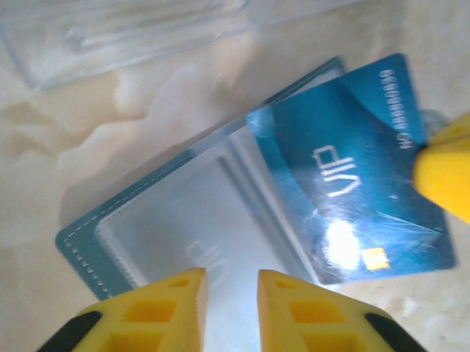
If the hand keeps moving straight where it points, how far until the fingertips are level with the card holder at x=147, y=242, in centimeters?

The card holder at x=147, y=242: 1.8 centimeters.

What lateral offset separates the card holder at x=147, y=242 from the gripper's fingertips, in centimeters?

About 3.2 centimeters to the left, I think.

